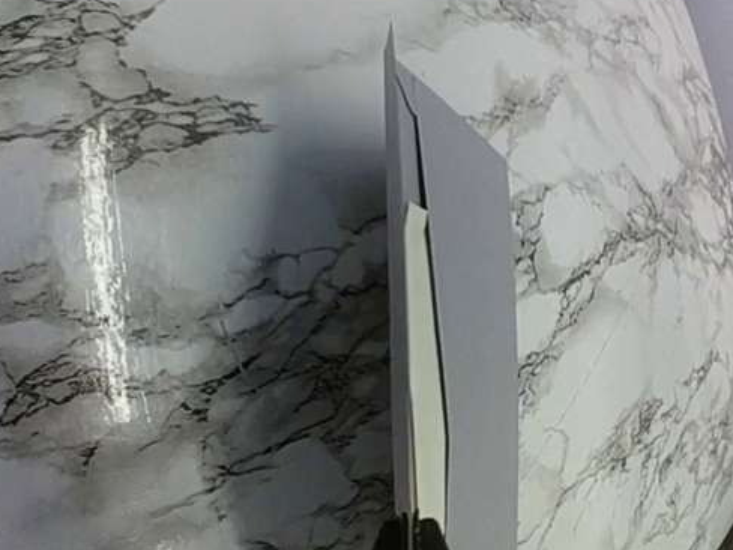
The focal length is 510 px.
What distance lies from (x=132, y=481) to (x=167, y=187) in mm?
85

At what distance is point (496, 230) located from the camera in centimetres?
20.2

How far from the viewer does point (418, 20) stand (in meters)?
0.20

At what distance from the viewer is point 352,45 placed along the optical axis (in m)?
0.18

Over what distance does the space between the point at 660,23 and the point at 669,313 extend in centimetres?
29.4

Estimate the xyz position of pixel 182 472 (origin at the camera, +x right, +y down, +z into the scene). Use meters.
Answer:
(-0.054, 0.057, 0.134)

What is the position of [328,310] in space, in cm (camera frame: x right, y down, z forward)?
(-1.3, 1.2, 16.7)

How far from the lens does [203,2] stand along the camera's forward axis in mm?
151

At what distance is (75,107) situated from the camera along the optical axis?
0.13m

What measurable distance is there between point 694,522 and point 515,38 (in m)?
0.41

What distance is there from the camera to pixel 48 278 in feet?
0.39

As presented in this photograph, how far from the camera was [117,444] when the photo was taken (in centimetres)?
12.5

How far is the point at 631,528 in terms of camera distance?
0.882 ft

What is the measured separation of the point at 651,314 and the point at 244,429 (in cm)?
27.3

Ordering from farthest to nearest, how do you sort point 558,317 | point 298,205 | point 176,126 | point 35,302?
1. point 558,317
2. point 298,205
3. point 176,126
4. point 35,302

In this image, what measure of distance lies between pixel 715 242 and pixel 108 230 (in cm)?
48.6

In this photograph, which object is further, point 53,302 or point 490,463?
point 490,463

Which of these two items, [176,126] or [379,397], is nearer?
[176,126]

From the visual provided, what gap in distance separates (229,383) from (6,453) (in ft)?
0.23

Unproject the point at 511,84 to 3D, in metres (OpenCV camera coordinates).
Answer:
(0.072, -0.096, 0.238)

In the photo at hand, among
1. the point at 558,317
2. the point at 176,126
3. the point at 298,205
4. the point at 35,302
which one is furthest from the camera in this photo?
the point at 558,317

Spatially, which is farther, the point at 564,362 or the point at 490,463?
the point at 564,362

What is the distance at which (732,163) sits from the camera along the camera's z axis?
0.51 metres
